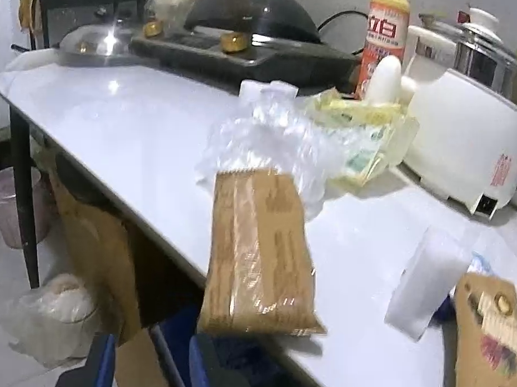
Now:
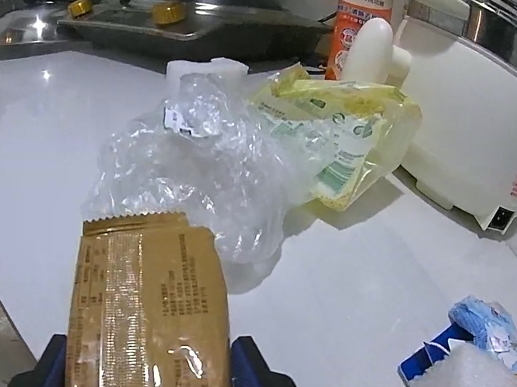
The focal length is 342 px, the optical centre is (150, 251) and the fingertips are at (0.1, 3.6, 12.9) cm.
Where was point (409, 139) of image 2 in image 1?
[409, 141]
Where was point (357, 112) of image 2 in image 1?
[374, 123]
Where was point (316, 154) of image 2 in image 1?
[347, 150]
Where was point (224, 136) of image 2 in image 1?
[290, 128]
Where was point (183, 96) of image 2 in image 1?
[264, 101]
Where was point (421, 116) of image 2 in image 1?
[418, 126]
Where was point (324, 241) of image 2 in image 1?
[350, 206]
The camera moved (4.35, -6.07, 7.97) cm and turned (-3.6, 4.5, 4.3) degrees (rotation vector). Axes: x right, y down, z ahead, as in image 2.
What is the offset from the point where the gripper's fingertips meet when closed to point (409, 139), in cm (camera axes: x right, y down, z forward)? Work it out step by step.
Same point in image 1: (409, 141)
Lens distortion: too large to triangulate
Depth by eye ~ 16.5 cm
Right of the camera ~ 16.9 cm
Down from the camera ~ -7.3 cm
From the fingertips = (right, down, depth) - fingertips = (16.9, -7.3, 16.5) - (0.1, 3.6, 12.9) = (16.8, -10.9, 3.6) cm
Between the fingers? no
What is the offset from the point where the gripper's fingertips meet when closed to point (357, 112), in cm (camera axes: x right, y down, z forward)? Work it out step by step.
Same point in image 1: (374, 123)
Lens distortion: too large to triangulate
Depth by eye ~ 18.6 cm
Right of the camera ~ 14.1 cm
Down from the camera ~ -9.4 cm
From the fingertips = (right, down, depth) - fingertips = (14.1, -9.4, 18.6) - (0.1, 3.6, 12.9) = (14.0, -13.0, 5.7) cm
Between the fingers? no
